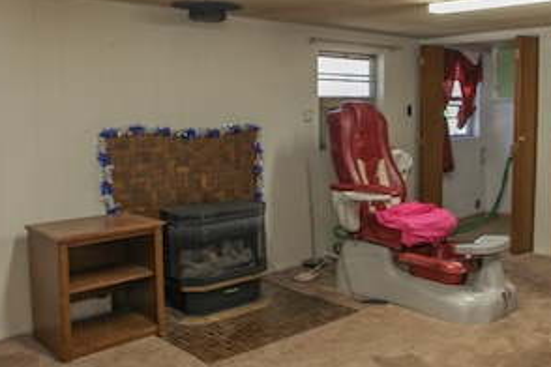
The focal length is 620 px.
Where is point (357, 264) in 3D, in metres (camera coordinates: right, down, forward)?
(0.60, 0.58, 4.45)

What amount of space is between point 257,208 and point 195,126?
0.78 meters

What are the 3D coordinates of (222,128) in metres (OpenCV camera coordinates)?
(-0.39, -0.42, 4.66)

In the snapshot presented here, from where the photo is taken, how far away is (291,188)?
5.12 metres

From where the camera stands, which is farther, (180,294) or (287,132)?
(287,132)

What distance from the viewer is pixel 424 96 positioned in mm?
6004

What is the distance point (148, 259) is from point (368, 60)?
301cm

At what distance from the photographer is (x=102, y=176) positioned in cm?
415

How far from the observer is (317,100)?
5265mm

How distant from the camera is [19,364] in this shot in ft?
11.5

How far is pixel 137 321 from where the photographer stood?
12.9 ft

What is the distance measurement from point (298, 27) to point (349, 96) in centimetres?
92

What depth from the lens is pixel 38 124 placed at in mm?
3903

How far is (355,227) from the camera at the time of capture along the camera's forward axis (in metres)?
4.46

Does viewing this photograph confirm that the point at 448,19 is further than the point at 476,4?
Yes

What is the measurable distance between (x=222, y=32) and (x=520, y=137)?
2.76 meters

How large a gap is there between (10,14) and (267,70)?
1884mm

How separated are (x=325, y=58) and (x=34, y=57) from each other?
8.20ft

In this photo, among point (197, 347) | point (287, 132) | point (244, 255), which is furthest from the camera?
point (287, 132)

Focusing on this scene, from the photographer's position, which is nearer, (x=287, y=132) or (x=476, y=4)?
(x=476, y=4)

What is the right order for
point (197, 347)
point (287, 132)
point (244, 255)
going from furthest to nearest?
point (287, 132) → point (244, 255) → point (197, 347)

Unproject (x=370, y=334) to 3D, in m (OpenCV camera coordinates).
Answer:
(0.57, 0.89, 3.68)

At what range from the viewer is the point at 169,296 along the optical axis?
4233 millimetres
